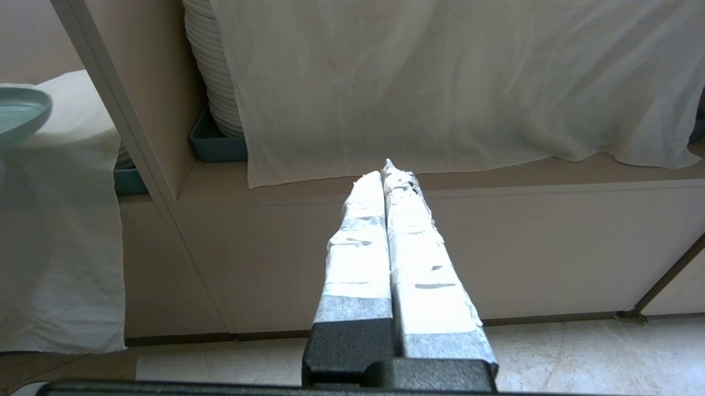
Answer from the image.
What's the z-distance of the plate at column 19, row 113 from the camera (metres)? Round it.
0.49 m.
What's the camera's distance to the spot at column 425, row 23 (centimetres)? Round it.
43 cm.
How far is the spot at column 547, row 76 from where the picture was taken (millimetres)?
476 mm.
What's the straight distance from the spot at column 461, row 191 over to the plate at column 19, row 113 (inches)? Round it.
25 in.
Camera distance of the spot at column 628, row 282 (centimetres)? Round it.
66 cm.
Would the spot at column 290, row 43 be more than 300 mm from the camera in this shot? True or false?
True.
